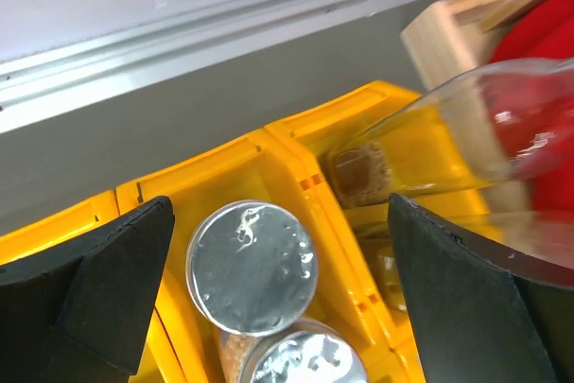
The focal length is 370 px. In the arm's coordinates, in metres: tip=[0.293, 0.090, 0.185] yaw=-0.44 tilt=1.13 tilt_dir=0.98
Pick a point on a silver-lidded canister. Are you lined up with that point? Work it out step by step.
Silver-lidded canister: pixel (251, 269)
Where the gripper would land if lowered vertically: (267, 208)
Gap right in the picture: about -0.007 m
Gap up in the picture: about -0.027 m
Picture right, in the arm's axes = (cos(yaw), sin(yaw)) = (cos(-0.44), sin(-0.44)) = (0.905, -0.426)
Picture up, in the arm's axes = (-sin(yaw), cos(yaw)) = (0.426, 0.905)
Move = gap right * picture right + gap up * picture up = -0.007 * (0.905, -0.426) + (-0.027) * (0.426, 0.905) = (-0.018, -0.021) m
New position = tip + move = (0.293, 0.090) + (-0.018, -0.021) = (0.275, 0.069) m
Length of the move = sqrt((-0.018)^2 + (-0.021)^2) = 0.028 m
Lined up (within 0.02 m)? 0.028 >= 0.02, so no
